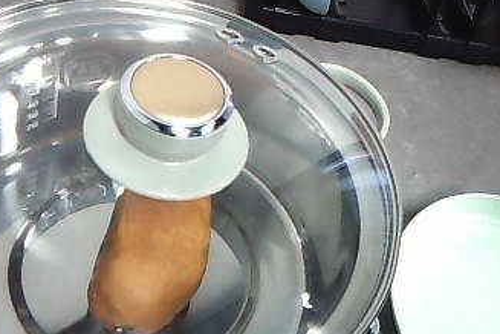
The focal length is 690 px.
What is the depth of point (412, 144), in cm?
61.0
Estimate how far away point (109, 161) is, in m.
0.29
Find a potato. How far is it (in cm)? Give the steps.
Location: (153, 264)
Opposite edges: (99, 254), (206, 270)
Size in the image = √((206 - 99)² + (270 - 254)²) = 108 px
Physical size ≈ 5.4 cm
Depth = focal length · physical size / size in the image = 690 · 5.4 / 108 = 34.5 cm
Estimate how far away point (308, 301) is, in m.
0.41
